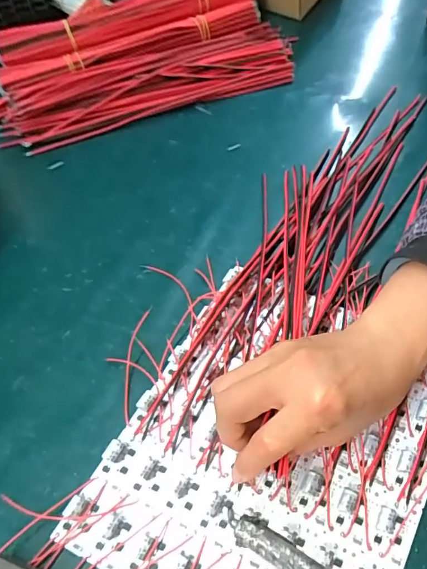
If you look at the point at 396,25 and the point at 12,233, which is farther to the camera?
the point at 396,25

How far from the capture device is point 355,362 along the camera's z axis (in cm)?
23.5

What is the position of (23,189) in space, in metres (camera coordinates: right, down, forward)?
(-0.177, -0.084, 0.480)

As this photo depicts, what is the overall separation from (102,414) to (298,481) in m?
0.147

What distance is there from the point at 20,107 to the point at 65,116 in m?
0.041

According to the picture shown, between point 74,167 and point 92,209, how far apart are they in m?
0.062

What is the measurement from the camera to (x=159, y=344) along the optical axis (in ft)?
1.131

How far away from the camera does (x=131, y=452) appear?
29.8 cm

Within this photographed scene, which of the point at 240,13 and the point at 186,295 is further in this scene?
the point at 240,13

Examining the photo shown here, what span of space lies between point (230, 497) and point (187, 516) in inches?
1.15

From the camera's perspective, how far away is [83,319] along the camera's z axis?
1.224 feet

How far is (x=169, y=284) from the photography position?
381 millimetres

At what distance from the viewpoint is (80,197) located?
1.527ft

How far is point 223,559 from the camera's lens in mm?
248

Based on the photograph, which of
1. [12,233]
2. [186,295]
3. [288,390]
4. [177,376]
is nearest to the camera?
[288,390]

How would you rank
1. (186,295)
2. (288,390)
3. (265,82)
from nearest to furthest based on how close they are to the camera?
(288,390) < (186,295) < (265,82)

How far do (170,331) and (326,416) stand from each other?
0.547ft

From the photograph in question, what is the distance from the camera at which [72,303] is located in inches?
15.20

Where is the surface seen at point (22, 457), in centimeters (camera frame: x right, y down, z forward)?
(-12.7, 12.1, 30.8)

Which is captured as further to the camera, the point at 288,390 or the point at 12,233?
the point at 12,233

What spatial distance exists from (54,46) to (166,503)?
507mm

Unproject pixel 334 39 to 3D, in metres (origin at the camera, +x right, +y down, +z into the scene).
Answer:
(0.155, -0.293, 0.571)

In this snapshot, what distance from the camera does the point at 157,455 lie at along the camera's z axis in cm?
29.5
